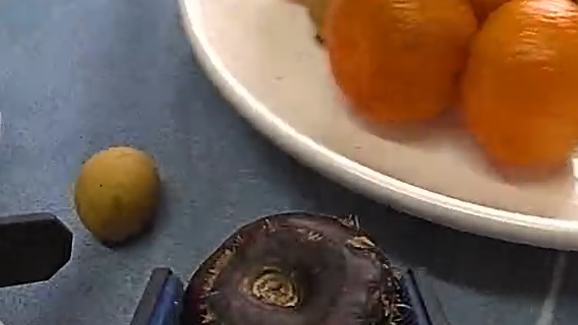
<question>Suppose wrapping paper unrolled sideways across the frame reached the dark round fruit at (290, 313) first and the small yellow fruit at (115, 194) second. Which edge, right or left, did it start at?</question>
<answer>Right.</answer>
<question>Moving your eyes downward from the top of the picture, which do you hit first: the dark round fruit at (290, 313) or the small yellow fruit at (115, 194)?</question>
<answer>The small yellow fruit.</answer>
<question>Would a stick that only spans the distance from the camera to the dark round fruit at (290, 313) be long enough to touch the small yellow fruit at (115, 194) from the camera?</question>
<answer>No.</answer>
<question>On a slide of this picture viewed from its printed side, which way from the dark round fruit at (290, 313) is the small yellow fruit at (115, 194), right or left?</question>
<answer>Left.</answer>
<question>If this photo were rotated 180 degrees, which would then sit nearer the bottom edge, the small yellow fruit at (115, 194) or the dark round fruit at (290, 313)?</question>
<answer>The small yellow fruit.</answer>
